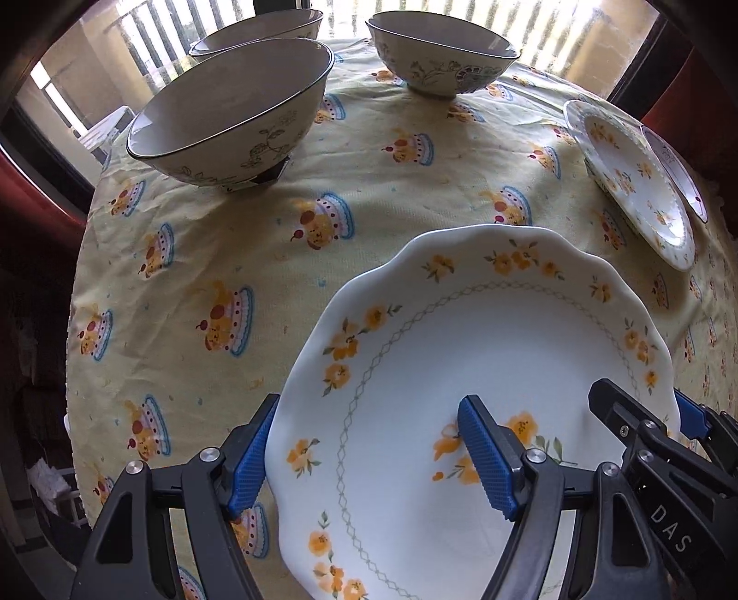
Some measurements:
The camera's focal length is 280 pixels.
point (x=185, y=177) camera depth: 11cm
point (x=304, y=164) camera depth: 16cm
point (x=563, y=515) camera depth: 10cm
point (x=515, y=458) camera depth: 7cm
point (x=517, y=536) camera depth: 4cm
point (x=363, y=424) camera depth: 11cm
